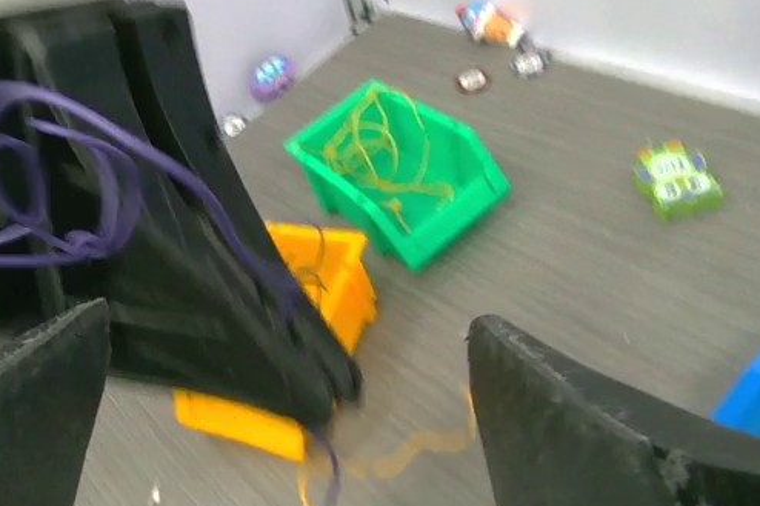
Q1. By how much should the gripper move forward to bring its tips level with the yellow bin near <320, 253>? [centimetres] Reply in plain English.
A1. Estimated 27.5 cm.

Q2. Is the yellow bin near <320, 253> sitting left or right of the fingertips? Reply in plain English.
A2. Easy: right.

